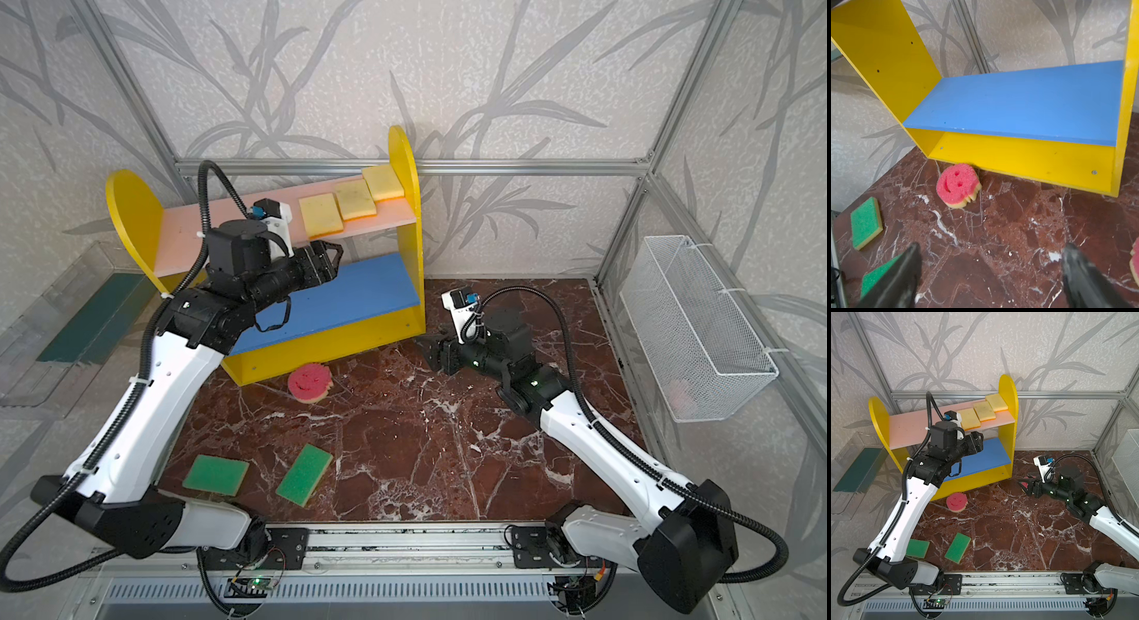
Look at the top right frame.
Prompt: Give the distance from the end effector fingertips to the blue board located at (1019, 106). Measure in inches.
Response: It's 13.3 in.

